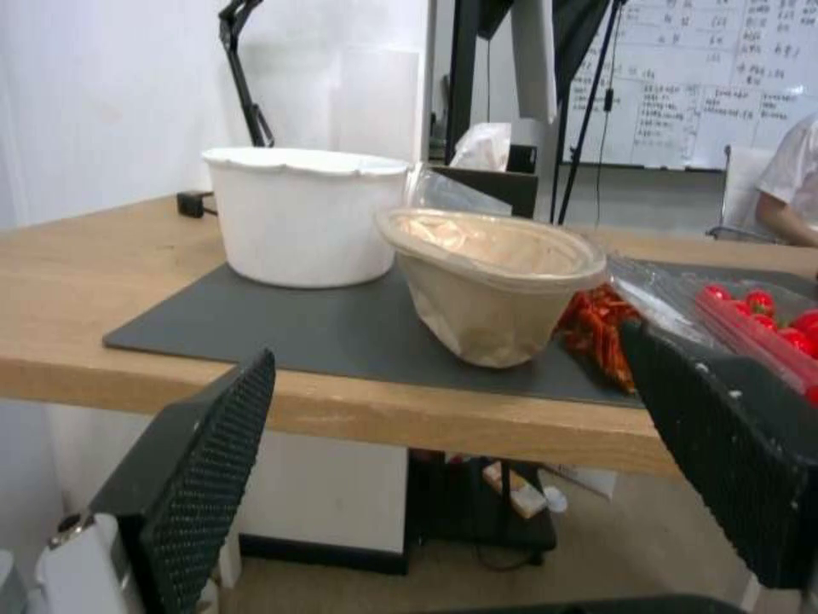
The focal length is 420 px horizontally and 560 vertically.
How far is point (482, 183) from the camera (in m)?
0.757
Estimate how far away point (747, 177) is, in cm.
179.9
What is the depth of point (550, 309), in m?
0.265
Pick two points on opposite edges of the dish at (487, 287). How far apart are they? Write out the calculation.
True size ≈ 12.9 cm
Edges: (479, 366), (496, 216)
Apparent size = sqrt((496 - 479)^2 + (366 - 216)^2) = 151 px
